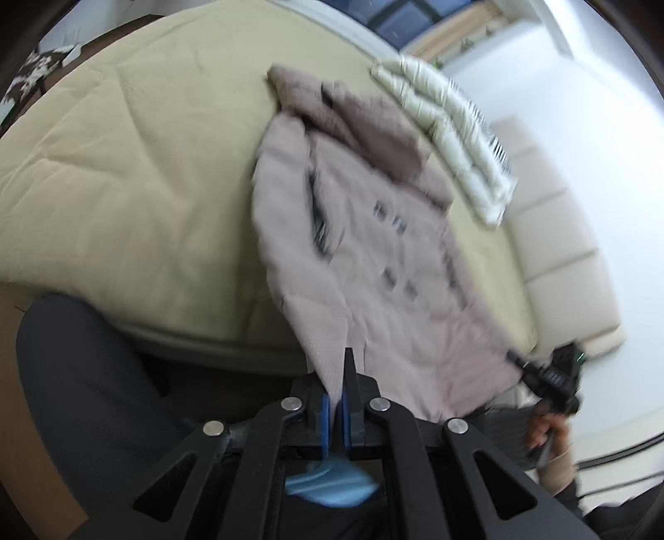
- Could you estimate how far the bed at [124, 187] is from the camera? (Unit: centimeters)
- ~17.5 cm
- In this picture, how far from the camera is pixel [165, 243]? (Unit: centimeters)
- ~18.7 cm
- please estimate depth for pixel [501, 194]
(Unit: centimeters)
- ~82.7 cm
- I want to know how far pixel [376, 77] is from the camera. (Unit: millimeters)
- ~886 mm
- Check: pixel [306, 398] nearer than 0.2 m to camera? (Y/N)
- Y
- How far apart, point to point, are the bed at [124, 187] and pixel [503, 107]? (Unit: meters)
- ~3.083 m
